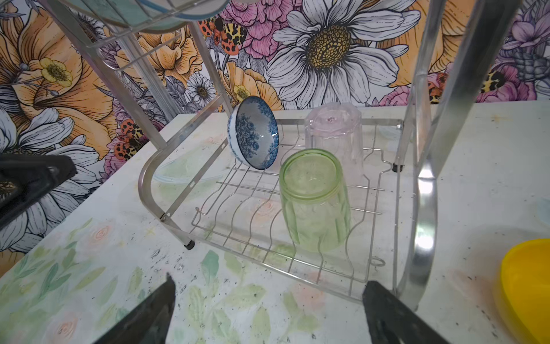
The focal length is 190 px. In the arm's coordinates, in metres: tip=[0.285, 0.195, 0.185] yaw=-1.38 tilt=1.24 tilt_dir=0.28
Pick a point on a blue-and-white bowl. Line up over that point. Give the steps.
Blue-and-white bowl: at (253, 130)
Where the gripper would land: (309, 341)
Offset right in the picture ≈ -0.056 m
Offset up in the picture ≈ 0.305 m
Picture right, in the arm's axes = (cos(yaw), sin(yaw)) = (cos(-1.38), sin(-1.38)) = (0.190, -0.982)
Picture up, in the arm's axes = (-sin(yaw), cos(yaw)) = (0.982, 0.190)
Move = offset right · picture right + offset up · picture up = -0.056 · (0.190, -0.982) + 0.305 · (0.982, 0.190) = (0.289, 0.113) m
New position = tip + move = (0.285, 0.195) + (0.289, 0.113) = (0.574, 0.308) m
Distance to move = √(0.289² + 0.113²) = 0.310 m
Lined up already (within 0.02 m)? 0.310 ≥ 0.02, so no
